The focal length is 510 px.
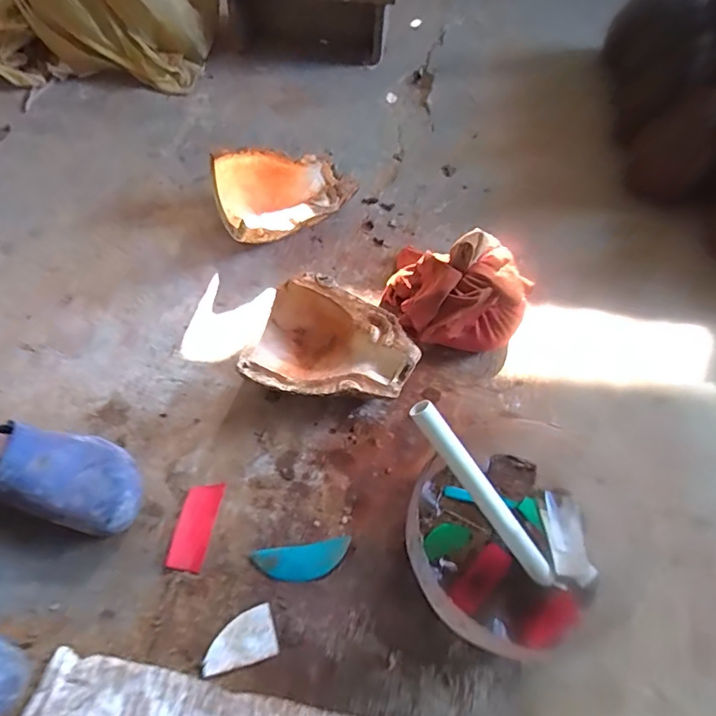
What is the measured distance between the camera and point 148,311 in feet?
2.660

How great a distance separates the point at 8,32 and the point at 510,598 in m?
1.411

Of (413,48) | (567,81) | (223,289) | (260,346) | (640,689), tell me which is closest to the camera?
(640,689)

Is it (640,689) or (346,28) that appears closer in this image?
(640,689)

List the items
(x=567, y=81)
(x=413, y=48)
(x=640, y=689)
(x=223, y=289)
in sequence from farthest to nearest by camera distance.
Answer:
(x=413, y=48) > (x=567, y=81) > (x=223, y=289) > (x=640, y=689)

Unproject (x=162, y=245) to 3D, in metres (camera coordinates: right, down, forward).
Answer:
(-0.344, -0.198, 0.894)

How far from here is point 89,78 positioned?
110.7 centimetres

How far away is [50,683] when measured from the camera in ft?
1.794

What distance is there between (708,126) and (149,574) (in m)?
1.157

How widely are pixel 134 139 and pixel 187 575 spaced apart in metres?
0.872

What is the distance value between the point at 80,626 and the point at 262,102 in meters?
0.998

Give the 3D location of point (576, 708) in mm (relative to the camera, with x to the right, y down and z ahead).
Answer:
(235, 376, 544)

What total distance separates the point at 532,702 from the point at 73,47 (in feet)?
4.600

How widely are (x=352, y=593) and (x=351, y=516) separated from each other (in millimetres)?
89

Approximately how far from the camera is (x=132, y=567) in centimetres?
61.4

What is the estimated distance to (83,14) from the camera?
3.346ft

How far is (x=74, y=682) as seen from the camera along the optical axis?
0.549 metres

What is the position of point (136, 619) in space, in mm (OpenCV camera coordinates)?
(-256, 302, 585)

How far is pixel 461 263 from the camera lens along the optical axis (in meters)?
0.716

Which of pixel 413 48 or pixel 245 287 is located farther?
pixel 413 48

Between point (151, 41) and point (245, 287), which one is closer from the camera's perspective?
point (245, 287)

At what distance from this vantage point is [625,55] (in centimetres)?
103.9

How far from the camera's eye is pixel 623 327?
2.693 ft
